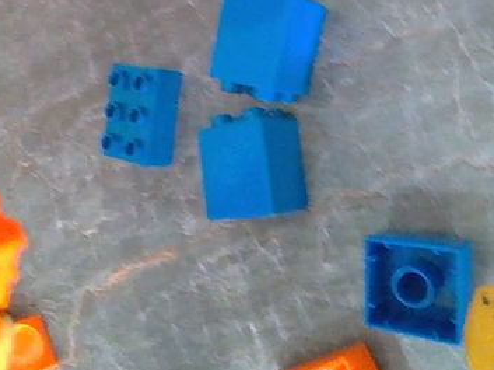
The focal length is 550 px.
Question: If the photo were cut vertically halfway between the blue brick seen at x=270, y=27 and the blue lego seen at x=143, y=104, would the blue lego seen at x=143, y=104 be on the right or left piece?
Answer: Left

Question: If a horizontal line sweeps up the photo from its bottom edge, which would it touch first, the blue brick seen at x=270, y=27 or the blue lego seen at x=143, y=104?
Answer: The blue lego

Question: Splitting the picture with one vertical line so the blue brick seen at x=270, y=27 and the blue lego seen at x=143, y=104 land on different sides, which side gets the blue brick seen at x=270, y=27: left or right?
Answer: Right

